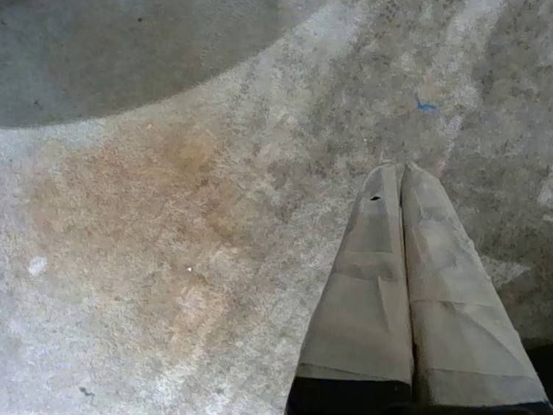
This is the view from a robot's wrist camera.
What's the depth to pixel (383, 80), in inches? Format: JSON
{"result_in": 17.7}
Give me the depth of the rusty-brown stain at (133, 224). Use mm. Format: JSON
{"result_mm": 541}
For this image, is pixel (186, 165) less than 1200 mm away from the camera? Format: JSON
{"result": true}
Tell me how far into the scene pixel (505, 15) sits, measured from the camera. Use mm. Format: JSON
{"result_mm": 410}
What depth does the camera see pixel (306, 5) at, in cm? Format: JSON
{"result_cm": 44.2}
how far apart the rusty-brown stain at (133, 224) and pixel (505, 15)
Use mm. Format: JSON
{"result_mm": 434}
